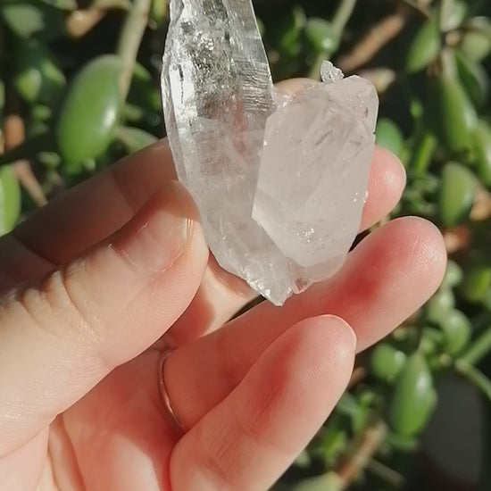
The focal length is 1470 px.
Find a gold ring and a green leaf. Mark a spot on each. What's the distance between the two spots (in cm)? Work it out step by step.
Gold ring: at (166, 394), depth: about 31.7 cm
Green leaf: at (89, 112), depth: about 29.8 cm
Difference across the image: about 6.1 cm
Depth difference = 31.7 - 29.8 = 1.9 cm
Distance = sqrt(difference across the image^2 + depth difference^2) = sqrt(6.1^2 + 1.9^2) = 6.4 cm
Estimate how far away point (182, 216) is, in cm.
25.6
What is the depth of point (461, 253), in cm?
36.2
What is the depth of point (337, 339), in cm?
27.7
